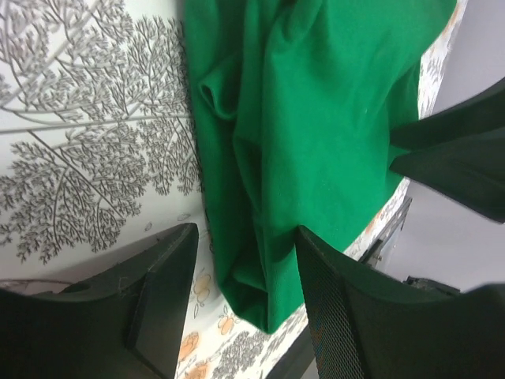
Left or right: where is the green cloth at (302, 84) relative to the jaws?
Right

From the fingertips, how far forward (along the gripper axis) is the green cloth at (302, 84)?
3.0 cm

